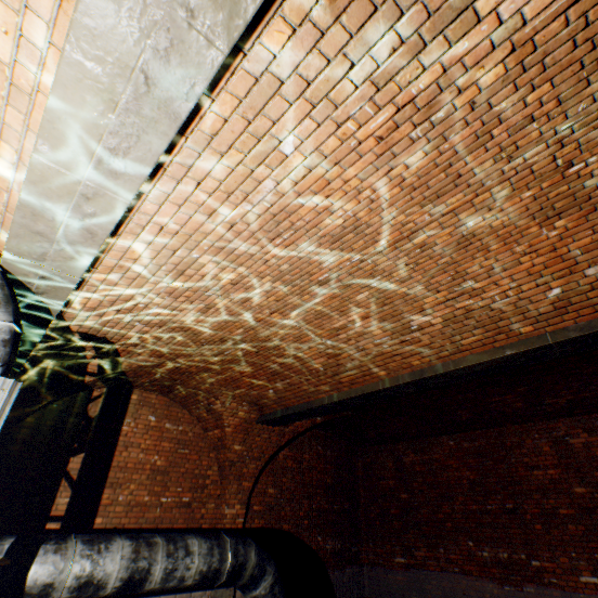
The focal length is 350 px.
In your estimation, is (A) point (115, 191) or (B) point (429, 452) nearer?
(A) point (115, 191)

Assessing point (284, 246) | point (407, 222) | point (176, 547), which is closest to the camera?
point (407, 222)

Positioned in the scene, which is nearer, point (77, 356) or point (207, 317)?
point (207, 317)

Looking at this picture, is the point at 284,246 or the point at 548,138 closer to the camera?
the point at 548,138

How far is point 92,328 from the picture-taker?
466 centimetres

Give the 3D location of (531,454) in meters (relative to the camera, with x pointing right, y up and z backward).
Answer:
(5.33, -3.56, -7.77)

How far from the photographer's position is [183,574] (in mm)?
4582

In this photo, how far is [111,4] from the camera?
4.81 ft

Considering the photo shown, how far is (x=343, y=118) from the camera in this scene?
2153 mm

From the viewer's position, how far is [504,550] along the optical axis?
7.51 meters

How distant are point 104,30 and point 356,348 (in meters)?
4.45

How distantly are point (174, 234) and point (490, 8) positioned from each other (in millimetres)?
2584

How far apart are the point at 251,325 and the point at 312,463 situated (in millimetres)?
6686

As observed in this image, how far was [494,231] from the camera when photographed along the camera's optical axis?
3151 mm

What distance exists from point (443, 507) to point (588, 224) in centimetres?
842

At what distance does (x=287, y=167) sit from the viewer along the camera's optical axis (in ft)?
8.11

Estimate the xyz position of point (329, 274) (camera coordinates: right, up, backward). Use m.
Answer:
(0.35, 0.27, -3.83)

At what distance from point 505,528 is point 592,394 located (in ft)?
11.7

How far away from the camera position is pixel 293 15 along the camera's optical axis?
5.27ft

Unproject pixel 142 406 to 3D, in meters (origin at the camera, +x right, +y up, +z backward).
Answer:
(-3.32, -2.29, -7.55)

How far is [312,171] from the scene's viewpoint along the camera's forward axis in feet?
8.33

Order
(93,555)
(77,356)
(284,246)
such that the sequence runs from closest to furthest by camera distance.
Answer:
(284,246) → (93,555) → (77,356)

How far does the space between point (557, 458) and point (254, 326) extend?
740 centimetres
